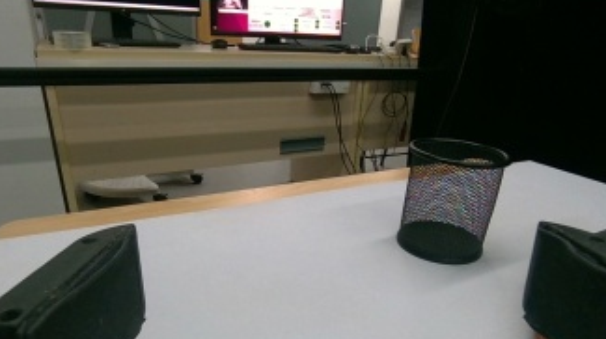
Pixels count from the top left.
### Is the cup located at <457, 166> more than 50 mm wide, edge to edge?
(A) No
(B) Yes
(B)

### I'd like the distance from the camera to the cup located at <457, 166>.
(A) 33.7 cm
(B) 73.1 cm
(A)

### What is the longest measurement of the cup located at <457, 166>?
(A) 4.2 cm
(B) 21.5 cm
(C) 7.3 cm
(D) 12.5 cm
(D)

